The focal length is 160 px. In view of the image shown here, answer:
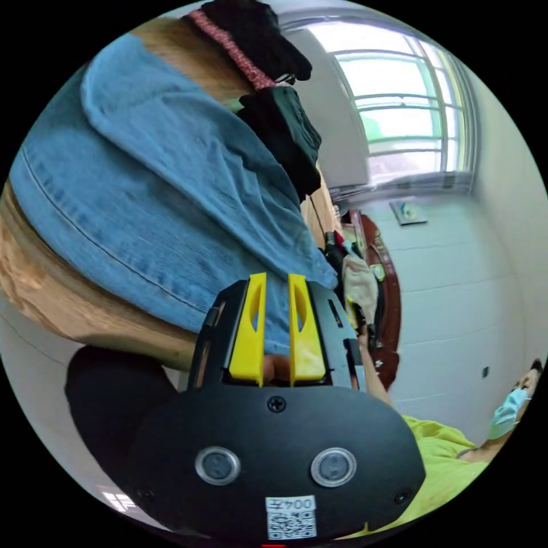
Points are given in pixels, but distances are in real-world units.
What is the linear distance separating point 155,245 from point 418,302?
8.608 ft

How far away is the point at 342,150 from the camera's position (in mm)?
2058

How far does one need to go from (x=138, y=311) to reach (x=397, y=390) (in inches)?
96.05

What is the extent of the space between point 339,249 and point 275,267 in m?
1.022

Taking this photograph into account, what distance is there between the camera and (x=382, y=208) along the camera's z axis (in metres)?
2.587

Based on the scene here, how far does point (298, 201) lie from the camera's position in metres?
0.477

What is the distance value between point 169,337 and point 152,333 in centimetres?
2.3

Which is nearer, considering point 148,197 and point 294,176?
point 148,197

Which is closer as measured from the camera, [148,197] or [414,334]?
[148,197]

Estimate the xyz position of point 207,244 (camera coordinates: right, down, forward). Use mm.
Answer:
(-101, -52, 226)

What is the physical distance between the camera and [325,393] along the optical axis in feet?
0.159

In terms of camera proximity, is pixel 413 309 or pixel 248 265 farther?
pixel 413 309

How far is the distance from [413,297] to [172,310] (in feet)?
8.530

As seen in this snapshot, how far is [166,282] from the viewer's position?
163mm

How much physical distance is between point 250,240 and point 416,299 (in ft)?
8.118

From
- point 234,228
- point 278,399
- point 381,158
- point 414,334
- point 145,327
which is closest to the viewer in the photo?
point 278,399

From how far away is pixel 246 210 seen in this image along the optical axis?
31.5 cm

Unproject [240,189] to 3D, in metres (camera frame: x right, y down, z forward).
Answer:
(-0.071, -0.181, 0.292)

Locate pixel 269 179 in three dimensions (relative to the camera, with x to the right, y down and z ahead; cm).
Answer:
(-1.5, -26.9, 38.9)

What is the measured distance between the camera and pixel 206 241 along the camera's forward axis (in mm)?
224

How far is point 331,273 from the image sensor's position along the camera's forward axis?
88.1 centimetres

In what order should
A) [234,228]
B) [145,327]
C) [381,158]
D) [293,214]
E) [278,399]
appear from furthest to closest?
[381,158], [293,214], [234,228], [145,327], [278,399]

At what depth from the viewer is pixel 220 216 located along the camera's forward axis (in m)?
0.239
